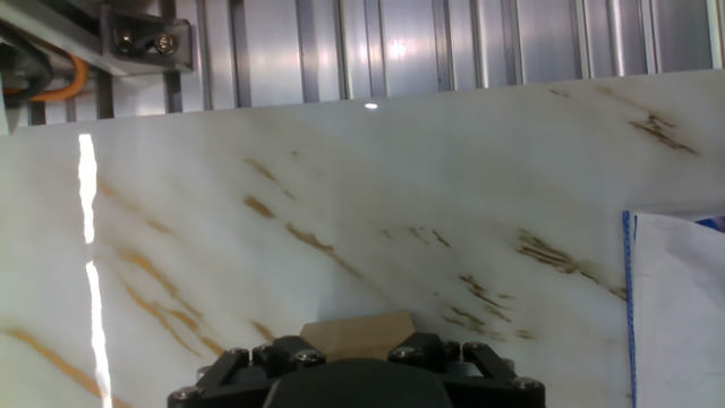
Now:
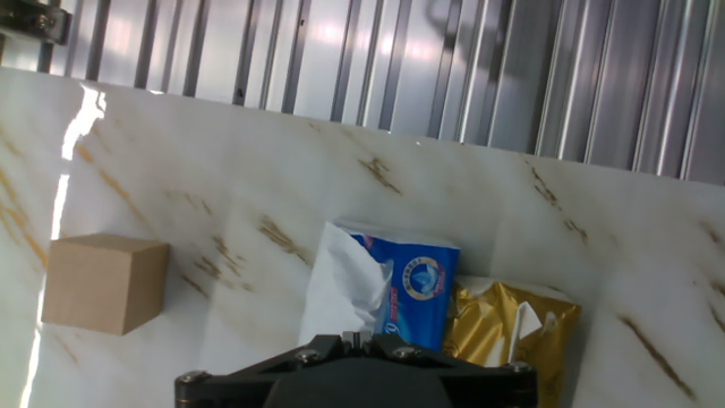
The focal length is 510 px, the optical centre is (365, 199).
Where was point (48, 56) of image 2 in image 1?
[176, 90]
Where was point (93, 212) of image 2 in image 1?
[290, 284]
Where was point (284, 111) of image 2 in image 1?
[511, 84]
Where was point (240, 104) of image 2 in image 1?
[449, 90]
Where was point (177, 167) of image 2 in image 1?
[387, 194]
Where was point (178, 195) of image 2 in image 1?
[398, 232]
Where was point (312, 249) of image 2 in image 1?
[598, 262]
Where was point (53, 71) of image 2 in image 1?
[189, 108]
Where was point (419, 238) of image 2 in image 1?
out of view
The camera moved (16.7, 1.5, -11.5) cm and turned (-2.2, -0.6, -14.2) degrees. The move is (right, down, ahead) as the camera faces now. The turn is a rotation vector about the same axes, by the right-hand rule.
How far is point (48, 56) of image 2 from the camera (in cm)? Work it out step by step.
Match in image 1: (176, 90)
Lens distortion: small
Corrected for the turn = (176, 90) rotated by (2.2, 0.6, 14.2) degrees = (215, 27)
Parallax in x = 215 - 48 = 167 px
Pixels from centre = 215 - 365 = -150 px
Depth = (focal length · move right - pixels from centre · move ahead) / parallax = (510 · 16.7 - (-150) · (-11.5)) / 167 = (8517 - 1725) / 167 = 6792 / 167 = 40.7 cm
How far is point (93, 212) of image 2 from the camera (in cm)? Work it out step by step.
Match in image 1: (290, 284)
Lens distortion: small
Corrected for the turn = (290, 284) rotated by (2.2, 0.6, 14.2) degrees = (280, 244)
Parallax in x = 280 - 93 = 187 px
Pixels from centre = 280 - 365 = -85 px
Depth = (focal length · move right - pixels from centre · move ahead) / parallax = (510 · 16.7 - (-85) · (-11.5)) / 187 = (8517 - 977.5) / 187 = 7539.5 / 187 = 40.3 cm
